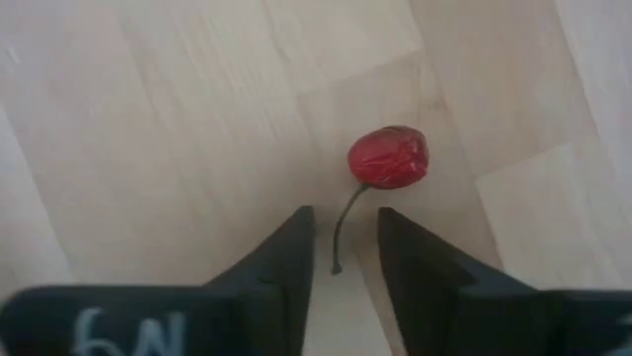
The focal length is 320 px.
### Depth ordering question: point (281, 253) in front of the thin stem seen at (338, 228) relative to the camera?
Yes.

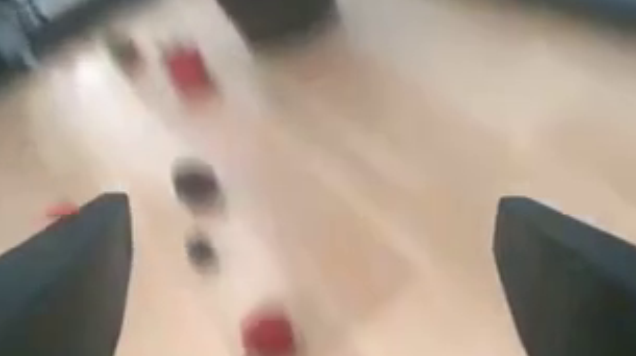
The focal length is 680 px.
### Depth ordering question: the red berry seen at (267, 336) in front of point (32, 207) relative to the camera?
Yes.

